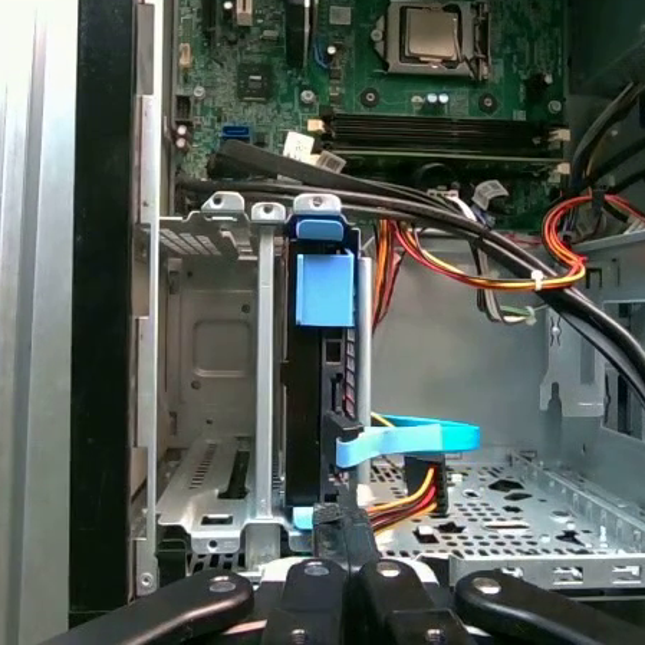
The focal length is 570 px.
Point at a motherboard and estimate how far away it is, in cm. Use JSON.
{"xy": [420, 63], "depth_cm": 34.7}
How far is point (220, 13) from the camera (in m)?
0.34
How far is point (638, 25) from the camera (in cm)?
29.8
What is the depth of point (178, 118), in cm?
33.5
